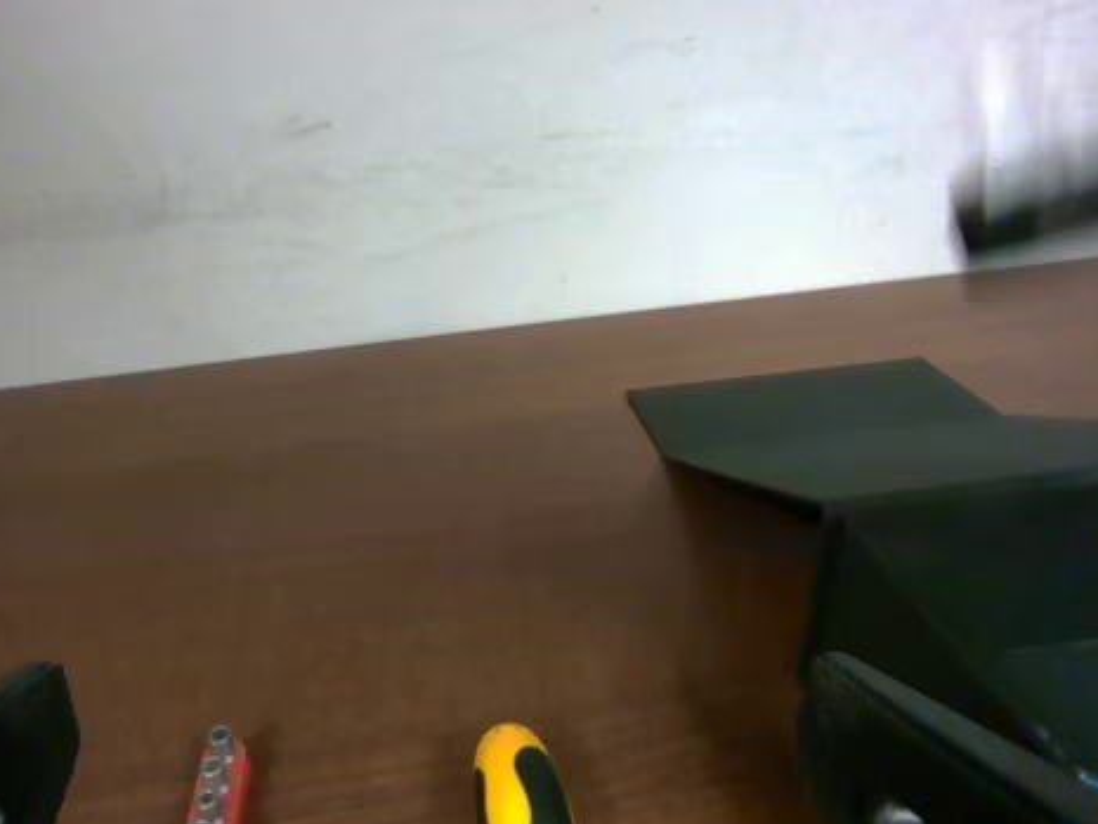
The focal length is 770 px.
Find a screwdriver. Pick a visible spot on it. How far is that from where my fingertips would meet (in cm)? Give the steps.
Where the fingertips would meet: pixel (434, 698), depth ~ 9.5 cm
Screwdriver: pixel (520, 766), depth ~ 24.6 cm
Forward = object depth - fingertip depth = 24.6 - 9.5 = 15.1 cm
Right of the fingertips ~ 2.6 cm
Down from the fingertips ~ 7.5 cm
Distance = sqrt(forward**2 + right**2 + down**2) = sqrt(15.1**2 + 2.6**2 + 7.5**2) = 17.1 cm
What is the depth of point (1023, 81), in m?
0.58
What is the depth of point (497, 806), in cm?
23.7
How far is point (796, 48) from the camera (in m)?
0.56
